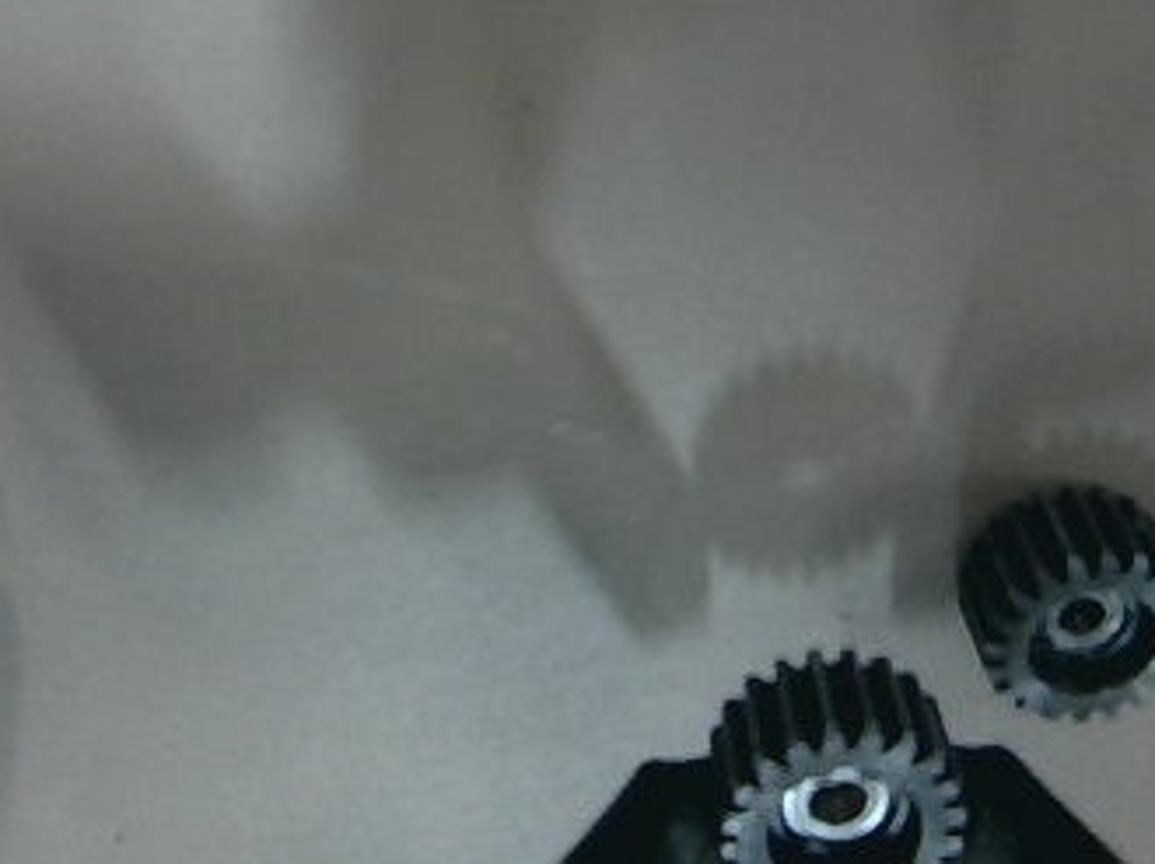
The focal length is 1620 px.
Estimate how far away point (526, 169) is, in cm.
13.7
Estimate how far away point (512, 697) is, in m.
0.17
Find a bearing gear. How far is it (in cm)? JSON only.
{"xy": [845, 816], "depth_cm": 14.3}
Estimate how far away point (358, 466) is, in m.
0.15
